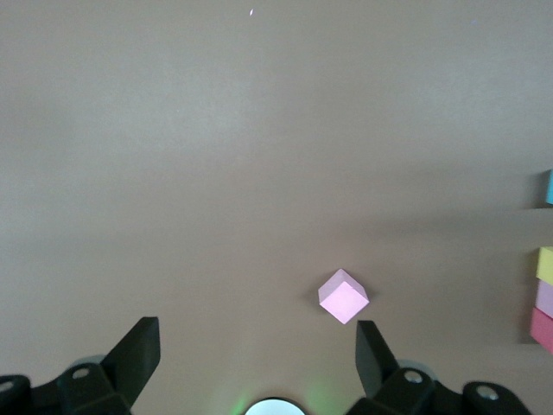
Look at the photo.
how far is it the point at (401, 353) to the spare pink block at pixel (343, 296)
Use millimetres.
209mm
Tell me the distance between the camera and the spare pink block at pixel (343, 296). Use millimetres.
585mm
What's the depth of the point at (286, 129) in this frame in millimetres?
590mm
